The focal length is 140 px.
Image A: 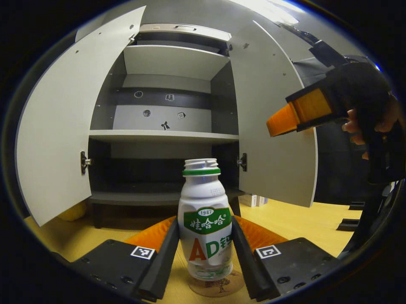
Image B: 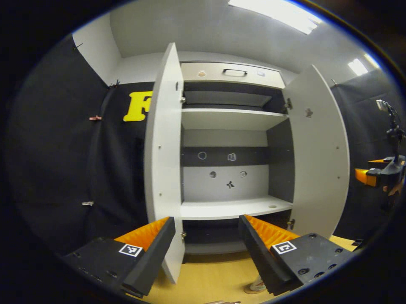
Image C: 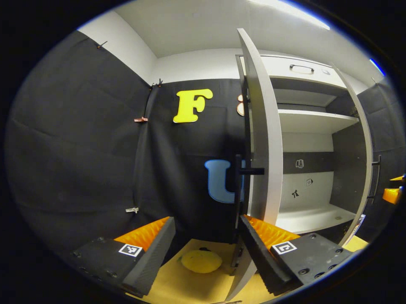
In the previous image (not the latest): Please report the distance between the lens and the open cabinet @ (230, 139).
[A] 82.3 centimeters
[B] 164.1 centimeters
[A] 82.3 centimeters
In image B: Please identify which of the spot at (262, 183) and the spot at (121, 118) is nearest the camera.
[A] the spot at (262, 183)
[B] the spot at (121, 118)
[A] the spot at (262, 183)
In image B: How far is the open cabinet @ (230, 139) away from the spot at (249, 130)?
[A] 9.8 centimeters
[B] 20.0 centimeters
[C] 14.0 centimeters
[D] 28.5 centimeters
[C] 14.0 centimeters
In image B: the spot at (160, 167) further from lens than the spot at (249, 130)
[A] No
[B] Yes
[A] No
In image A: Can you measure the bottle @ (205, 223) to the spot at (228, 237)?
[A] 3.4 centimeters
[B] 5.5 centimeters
[A] 3.4 centimeters
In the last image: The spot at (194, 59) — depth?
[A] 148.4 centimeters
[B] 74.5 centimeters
[A] 148.4 centimeters
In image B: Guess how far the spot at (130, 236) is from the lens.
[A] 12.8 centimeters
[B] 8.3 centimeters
[B] 8.3 centimeters
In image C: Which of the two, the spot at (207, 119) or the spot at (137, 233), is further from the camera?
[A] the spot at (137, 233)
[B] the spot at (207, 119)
[B] the spot at (207, 119)
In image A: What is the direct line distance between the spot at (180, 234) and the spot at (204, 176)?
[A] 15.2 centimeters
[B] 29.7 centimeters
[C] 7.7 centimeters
[C] 7.7 centimeters
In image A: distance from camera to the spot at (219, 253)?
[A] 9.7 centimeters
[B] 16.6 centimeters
[A] 9.7 centimeters
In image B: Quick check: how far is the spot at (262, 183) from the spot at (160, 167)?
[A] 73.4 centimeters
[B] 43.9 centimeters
[A] 73.4 centimeters
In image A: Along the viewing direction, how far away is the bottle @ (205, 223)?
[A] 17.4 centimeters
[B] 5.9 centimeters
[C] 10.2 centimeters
[C] 10.2 centimeters
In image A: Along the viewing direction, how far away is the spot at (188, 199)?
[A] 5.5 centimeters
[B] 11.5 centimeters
[B] 11.5 centimeters
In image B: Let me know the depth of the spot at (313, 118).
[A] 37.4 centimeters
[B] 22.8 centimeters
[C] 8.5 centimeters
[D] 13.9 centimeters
[A] 37.4 centimeters
